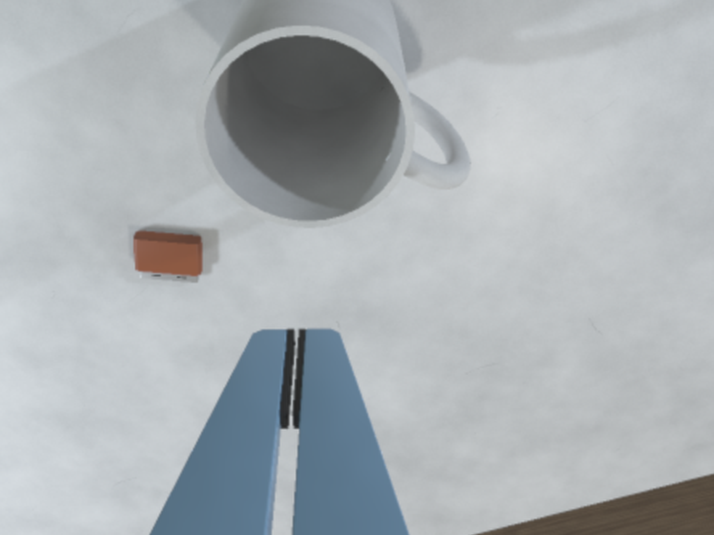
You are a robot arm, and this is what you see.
The camera's distance to the surface at [211, 84] comes out to 22.5 centimetres.
The camera's distance to the plug @ [168, 256] comes out to 38.2 centimetres.
The camera's distance to the surface at [94, 514] comes out to 53.4 centimetres.
The camera's distance to the surface at [647, 167] comes out to 36.4 centimetres.
The camera's distance to the surface at [425, 431] comes out to 48.1 centimetres.
The camera's distance to the surface at [483, 249] comes out to 39.3 centimetres.
From the plug @ [168, 256] to the surface at [700, 265] it is 30.0 centimetres.
In this image, the depth of the surface at [174, 278] is roughly 39.5 centimetres.
